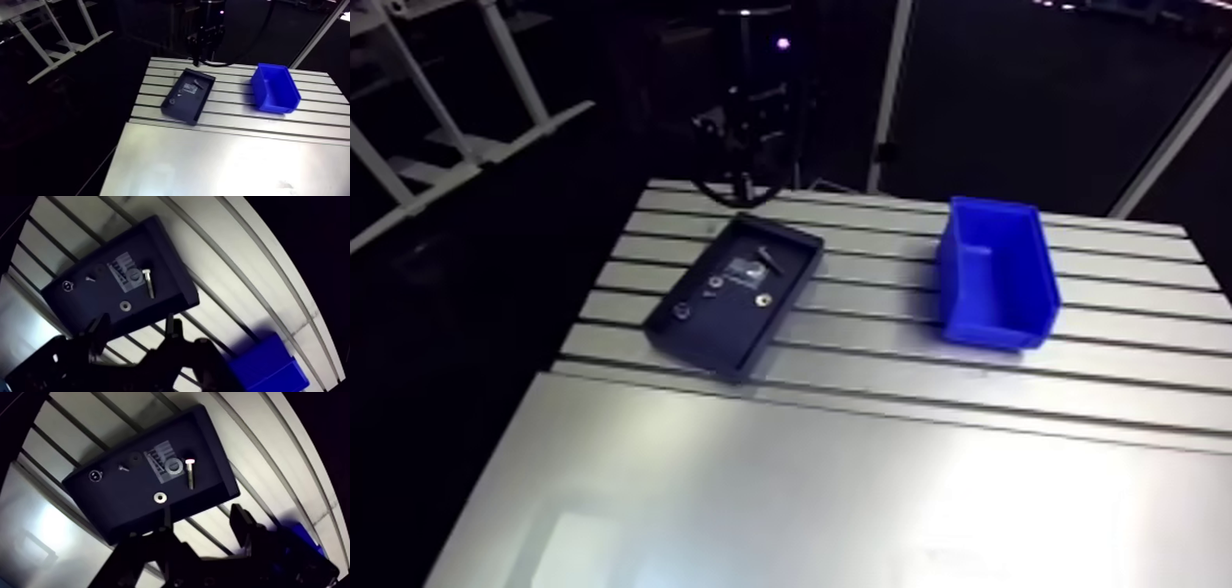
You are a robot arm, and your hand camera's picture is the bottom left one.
The spot at pixel (125, 481) — depth?
(A) 0.543m
(B) 0.278m
(C) 1.057m
-> B
What's the distance from my viewpoint to the white label at (160, 454)?
(A) 0.536m
(B) 0.063m
(C) 0.262m
(D) 0.128m
-> C
Report the depth value at the small washer at (160, 497).
(A) 0.423m
(B) 0.291m
-> B
If I'm looking through this camera, how far away is the spot at pixel (25, 498)?
(A) 0.285m
(B) 0.163m
(C) 0.497m
-> A
How far is the big washer at (174, 467) to the small washer at (160, 497)?
(A) 0.049m
(B) 0.086m
(C) 0.027m
-> A
